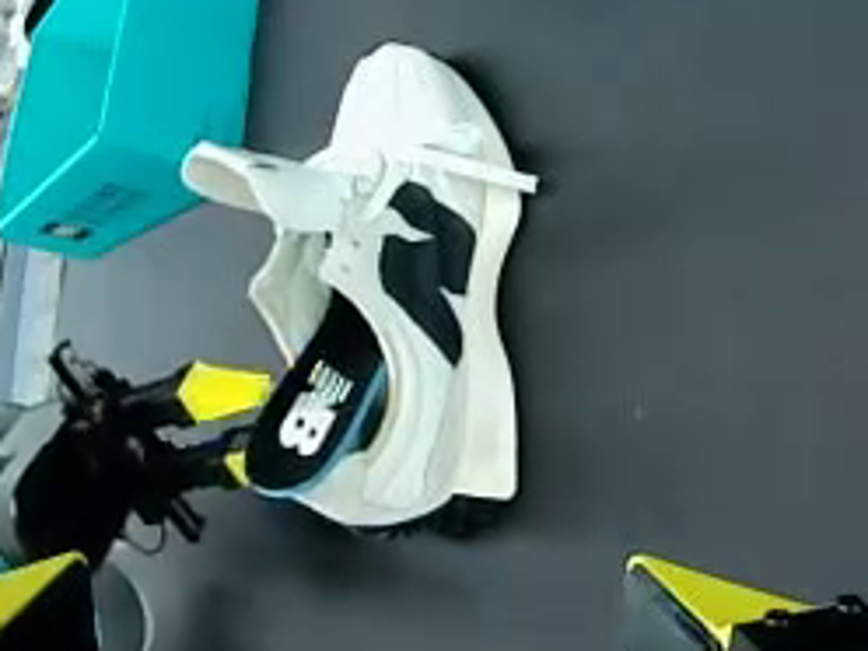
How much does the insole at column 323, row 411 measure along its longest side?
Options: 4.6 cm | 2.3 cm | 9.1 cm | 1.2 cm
9.1 cm

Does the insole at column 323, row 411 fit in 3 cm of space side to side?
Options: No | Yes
No

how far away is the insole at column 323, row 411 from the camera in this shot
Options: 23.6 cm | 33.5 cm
33.5 cm

